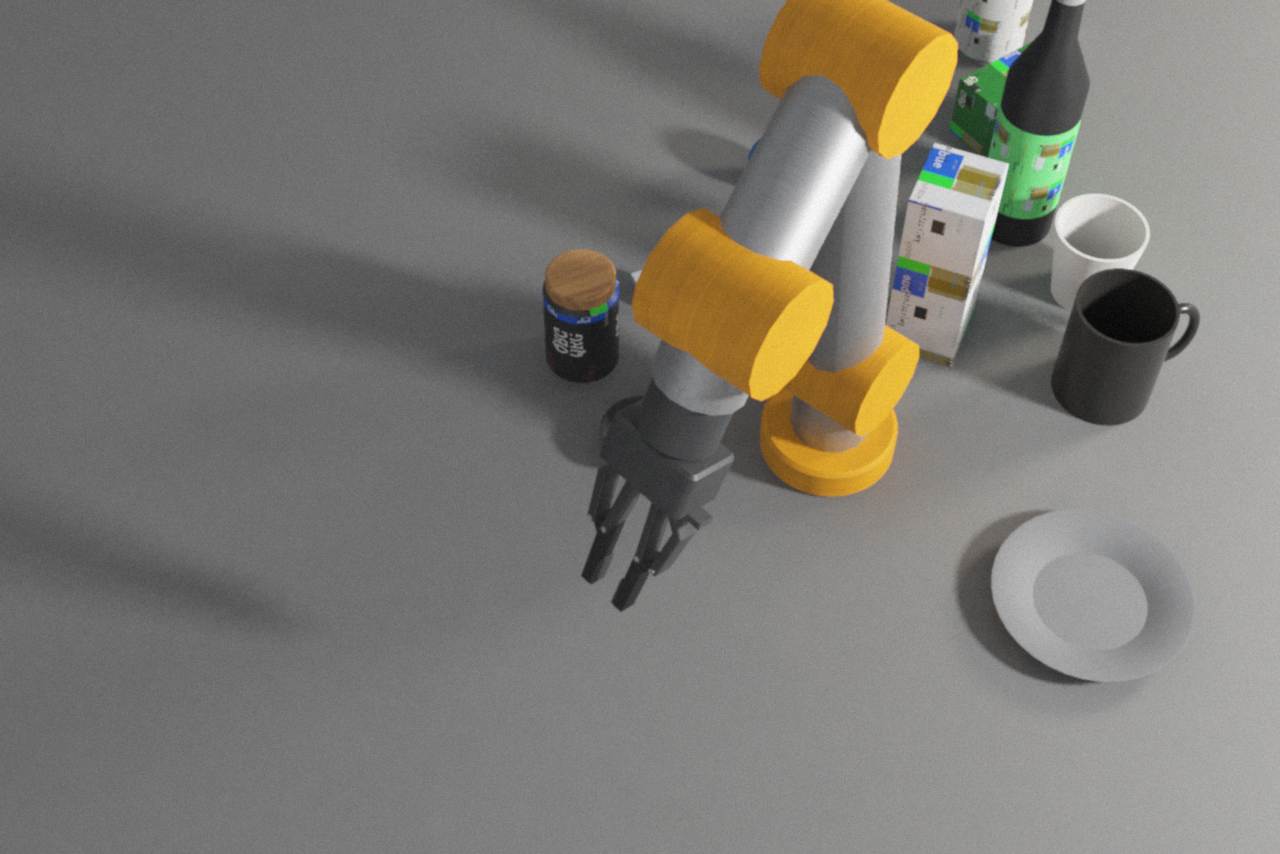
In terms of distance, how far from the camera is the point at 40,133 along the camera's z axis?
1862mm

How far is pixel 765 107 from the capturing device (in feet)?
6.22

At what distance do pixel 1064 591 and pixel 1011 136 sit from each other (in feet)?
1.44

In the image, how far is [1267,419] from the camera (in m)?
1.65

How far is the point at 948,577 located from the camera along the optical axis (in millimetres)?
1543

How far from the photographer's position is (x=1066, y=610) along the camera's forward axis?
1.52m

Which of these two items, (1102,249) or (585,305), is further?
(1102,249)

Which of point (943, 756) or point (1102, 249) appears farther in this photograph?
point (1102, 249)

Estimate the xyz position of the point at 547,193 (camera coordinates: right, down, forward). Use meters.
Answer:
(-0.094, -0.237, 1.817)

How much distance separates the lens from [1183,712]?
4.812ft

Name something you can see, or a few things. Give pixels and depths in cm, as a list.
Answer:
- jar (581, 316): 158.7 cm
- plate (1093, 595): 152.9 cm

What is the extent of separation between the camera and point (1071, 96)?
162.9 centimetres

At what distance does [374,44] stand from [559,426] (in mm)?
564

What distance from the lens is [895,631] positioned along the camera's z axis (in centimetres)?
151.0

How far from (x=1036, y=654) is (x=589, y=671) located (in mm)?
370

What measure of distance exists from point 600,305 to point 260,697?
446 millimetres

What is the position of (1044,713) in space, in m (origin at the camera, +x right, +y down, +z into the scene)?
(0.331, 0.235, 1.465)

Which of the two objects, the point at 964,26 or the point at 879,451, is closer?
the point at 879,451
